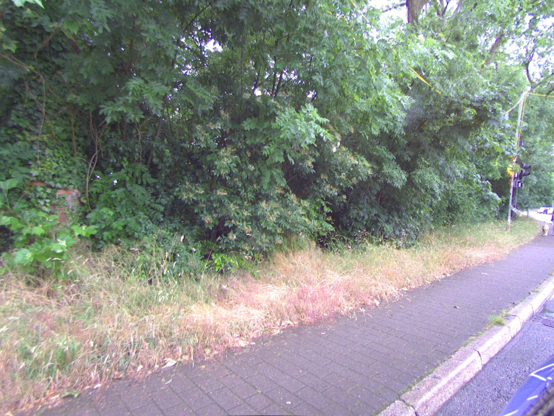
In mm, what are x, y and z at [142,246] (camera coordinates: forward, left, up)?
(4223, 1666, -463)

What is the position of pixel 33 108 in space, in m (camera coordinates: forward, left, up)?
(3.67, 2.67, 1.05)

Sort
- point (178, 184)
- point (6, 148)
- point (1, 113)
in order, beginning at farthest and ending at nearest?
point (178, 184), point (1, 113), point (6, 148)

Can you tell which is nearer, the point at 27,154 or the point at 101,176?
the point at 27,154

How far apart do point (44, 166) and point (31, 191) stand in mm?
302

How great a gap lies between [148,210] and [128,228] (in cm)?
36

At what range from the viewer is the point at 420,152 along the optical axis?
812cm

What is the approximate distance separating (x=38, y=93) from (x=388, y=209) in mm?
7632

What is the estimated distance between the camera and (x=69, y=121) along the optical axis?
3925mm

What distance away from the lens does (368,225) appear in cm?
848

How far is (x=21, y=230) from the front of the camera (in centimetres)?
330

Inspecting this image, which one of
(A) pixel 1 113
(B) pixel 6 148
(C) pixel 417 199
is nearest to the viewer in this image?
(B) pixel 6 148

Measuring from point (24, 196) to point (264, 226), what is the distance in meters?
2.79

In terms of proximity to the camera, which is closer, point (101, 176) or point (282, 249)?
point (101, 176)

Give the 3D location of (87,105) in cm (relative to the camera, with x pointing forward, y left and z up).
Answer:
(383, 215, 112)

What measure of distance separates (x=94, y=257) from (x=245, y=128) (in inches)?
93.3

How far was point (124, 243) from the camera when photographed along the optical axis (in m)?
4.21

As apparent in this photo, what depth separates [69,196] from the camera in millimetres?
3996

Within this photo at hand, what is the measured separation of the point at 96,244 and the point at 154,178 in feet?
3.46

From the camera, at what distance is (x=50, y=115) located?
3819 mm

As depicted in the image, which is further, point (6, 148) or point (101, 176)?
point (101, 176)

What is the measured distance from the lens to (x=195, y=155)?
4582 mm

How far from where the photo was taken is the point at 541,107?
643 inches
